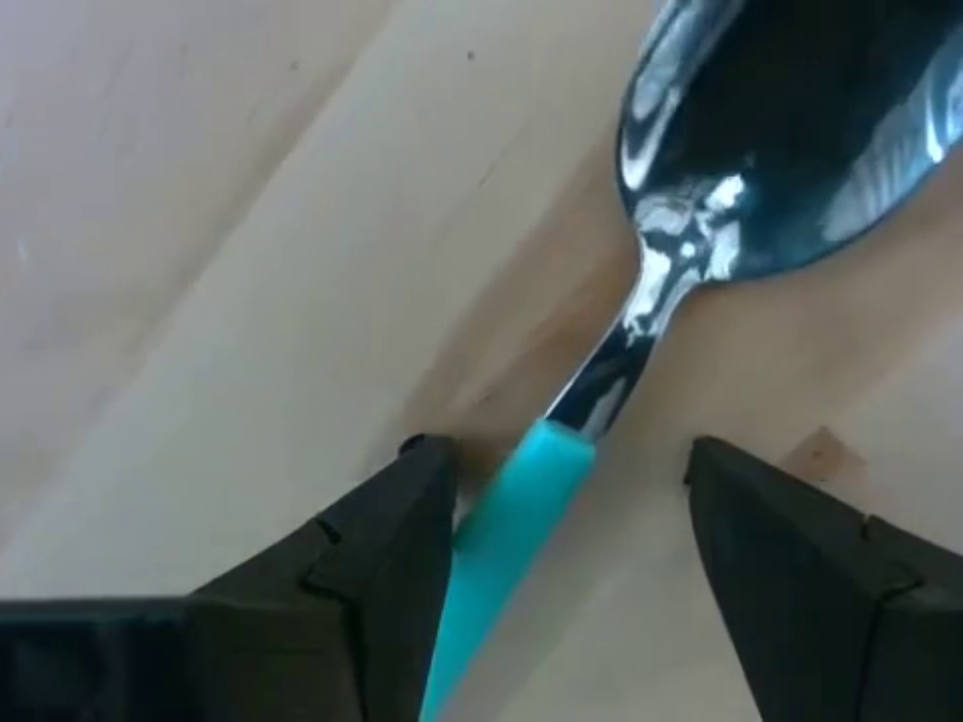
Question: Is the straight-line separation between the utensil at (805, 101) and the gripper's fingertips more than 40 mm?
Answer: yes

Question: From what you can see on screen, is the turquoise handle at (506, 528) up or down from the utensil at (805, 101)?
Answer: down

Question: The turquoise handle at (506, 528) is where the utensil at (805, 101) has to end up. Which way does it move, left or right?
Answer: left

